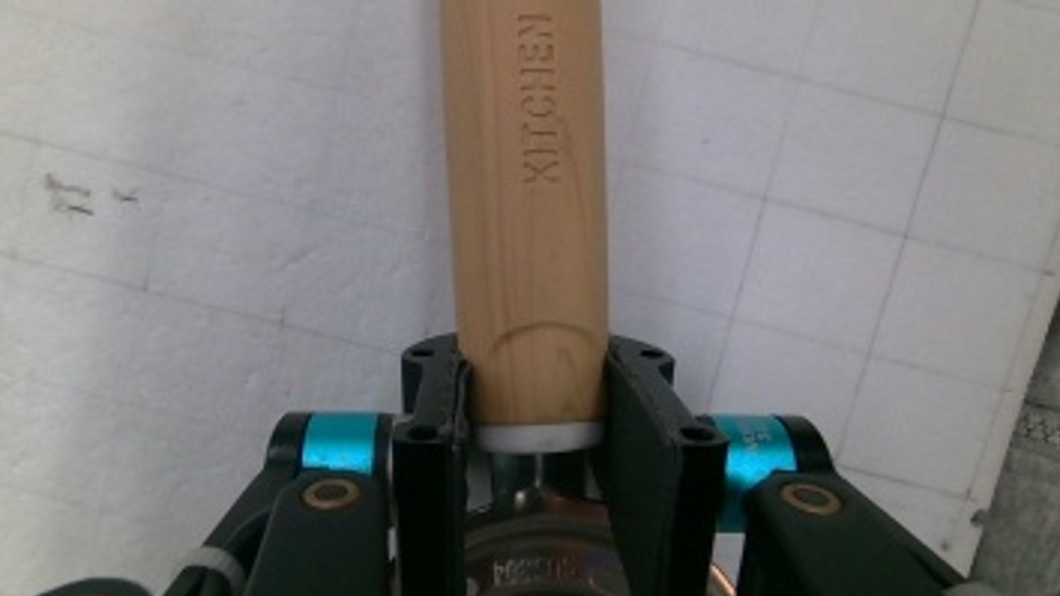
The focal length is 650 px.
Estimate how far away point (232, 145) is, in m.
0.107
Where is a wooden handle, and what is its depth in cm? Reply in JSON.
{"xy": [522, 64], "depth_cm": 8.0}
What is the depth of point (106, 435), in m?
0.112
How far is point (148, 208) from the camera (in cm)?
10.8
